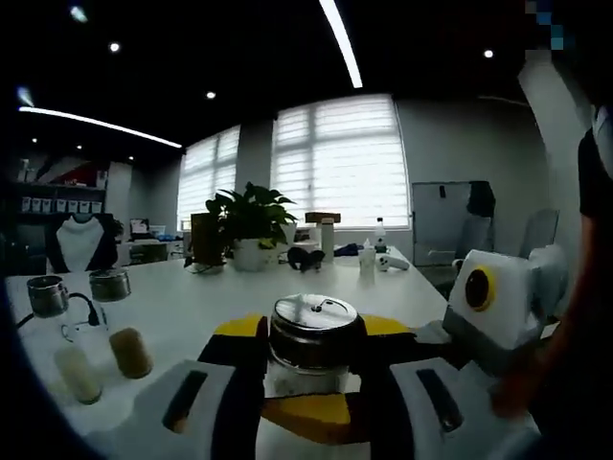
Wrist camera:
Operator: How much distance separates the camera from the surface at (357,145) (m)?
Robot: ~2.250 m.
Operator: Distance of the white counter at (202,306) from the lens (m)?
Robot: ~0.374 m.
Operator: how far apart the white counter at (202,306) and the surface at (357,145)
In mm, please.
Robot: ~2346 mm.
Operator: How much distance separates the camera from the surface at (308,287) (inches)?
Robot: ~22.3 in.
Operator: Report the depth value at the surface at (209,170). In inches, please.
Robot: ~124.4 in.
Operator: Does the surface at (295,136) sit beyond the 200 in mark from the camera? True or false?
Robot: False.
